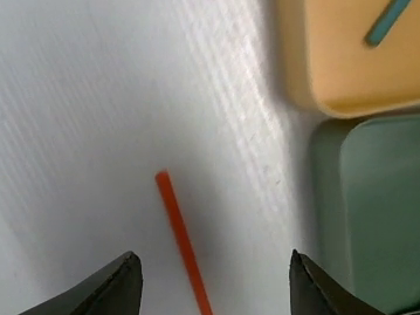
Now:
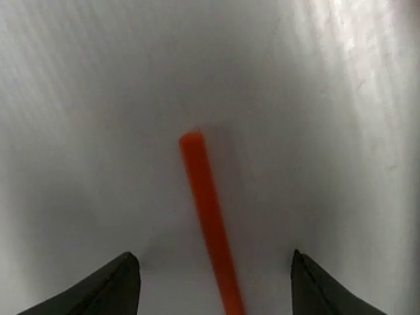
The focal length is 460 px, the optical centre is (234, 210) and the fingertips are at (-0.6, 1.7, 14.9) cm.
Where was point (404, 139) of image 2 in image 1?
[281, 166]
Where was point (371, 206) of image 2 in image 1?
[269, 207]
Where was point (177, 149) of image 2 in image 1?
[154, 182]
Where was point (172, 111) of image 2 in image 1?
[149, 159]
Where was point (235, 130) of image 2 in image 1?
[186, 168]
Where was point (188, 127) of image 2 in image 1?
[159, 168]
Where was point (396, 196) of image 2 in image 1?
[282, 198]
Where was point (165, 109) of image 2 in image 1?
[146, 159]
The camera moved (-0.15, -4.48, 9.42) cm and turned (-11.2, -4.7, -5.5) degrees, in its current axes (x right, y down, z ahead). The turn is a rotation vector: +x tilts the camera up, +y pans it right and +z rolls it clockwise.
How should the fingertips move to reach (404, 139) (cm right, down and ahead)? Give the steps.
In image 1: (281, 166)
Lens distortion: small
Corrected for the turn = (281, 166) rotated by (11.2, 4.7, 5.5) degrees = (331, 78)
Shift in x = 331 − 404 = -73 px
Pixels from centre = 331 − 234 = 97 px
Depth = (focal length × move right − pixels from centre × move ahead) ÷ shift = (460 × (-0.15) − 97 × 9.42) ÷ (-73) = (-69 − 913.74) ÷ (-73) = -982.74 ÷ (-73) = 13.5 cm
Right of the camera = (x − centre x) × depth ÷ focal length = (404 − 234) × 13.5 ÷ 460 = 5.0 cm
Down from the camera = (y − centre y) × depth ÷ focal length = (139 − 210) × 13.5 ÷ 460 = -2.1 cm
From the fingertips = (right, down, depth) − fingertips = (5.0, -2.1, 13.5) − (-0.6, 1.7, 14.9) = (5.6, -3.8, -1.4) cm
Is that point where the fingertips would close? no
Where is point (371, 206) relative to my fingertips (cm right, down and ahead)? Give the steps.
In image 1: (269, 207)
Lens distortion: small
Corrected for the turn = (269, 207) rotated by (11.2, 4.7, 5.5) degrees = (313, 121)
Shift in y = 121 − 206 = -85 px
Pixels from centre = 121 − 210 = -89 px
Depth = (focal length × move down − pixels from centre × move ahead) ÷ shift = (460 × (-4.48) − (-89) × 9.42) ÷ (-85) = (-2060.8 − (-838.38)) ÷ (-85) = -1222.42 ÷ (-85) = 14.4 cm
Right of the camera = (x − centre x) × depth ÷ focal length = (371 − 234) × 14.4 ÷ 460 = 4.3 cm
Down from the camera = (y − centre y) × depth ÷ focal length = (206 − 210) × 14.4 ÷ 460 = -0.1 cm
From the fingertips = (right, down, depth) − fingertips = (4.3, -0.1, 14.4) − (-0.6, 1.7, 14.9) = (4.9, -1.8, -0.5) cm
Is that point where the fingertips would close? maybe
